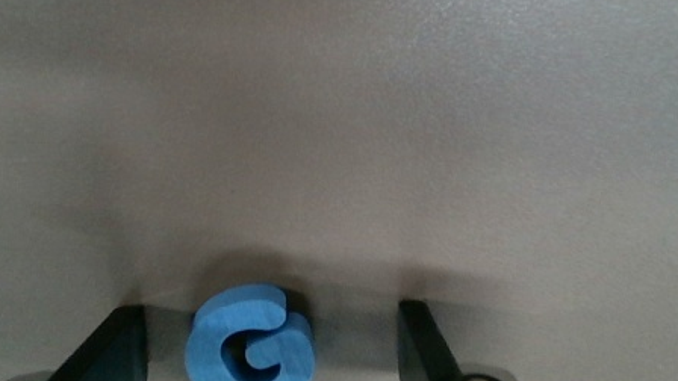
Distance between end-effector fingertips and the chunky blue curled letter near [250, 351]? approx 0.024 metres
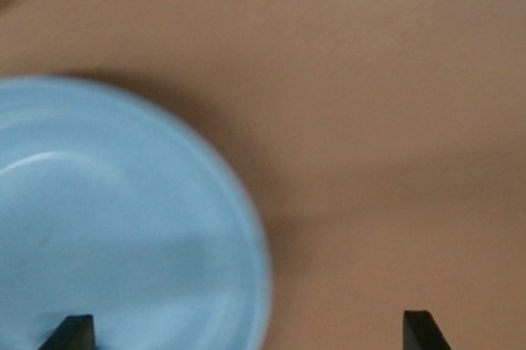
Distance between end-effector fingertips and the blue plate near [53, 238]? approx 0.140 metres
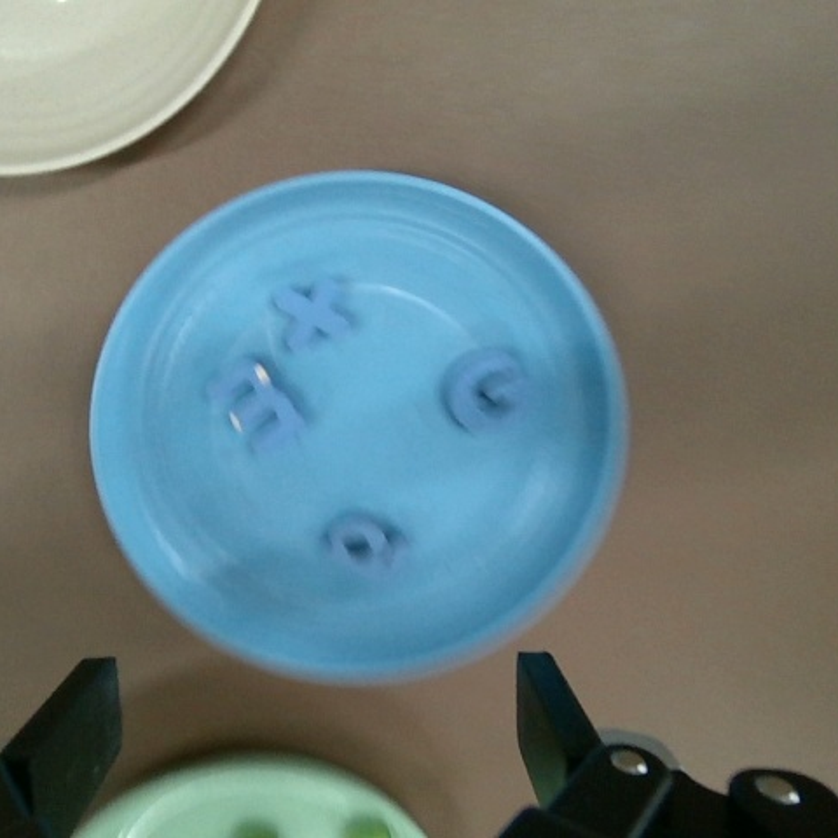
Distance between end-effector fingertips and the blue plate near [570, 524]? approx 0.143 metres
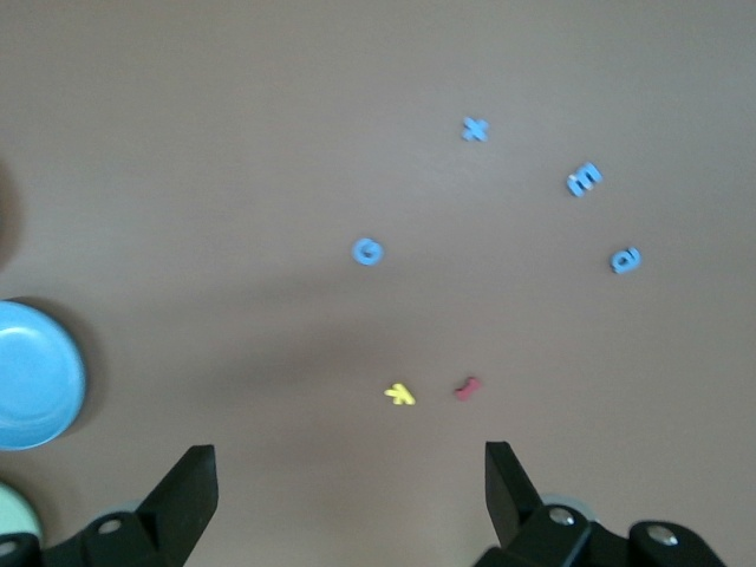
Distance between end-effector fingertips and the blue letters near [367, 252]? approx 0.415 metres
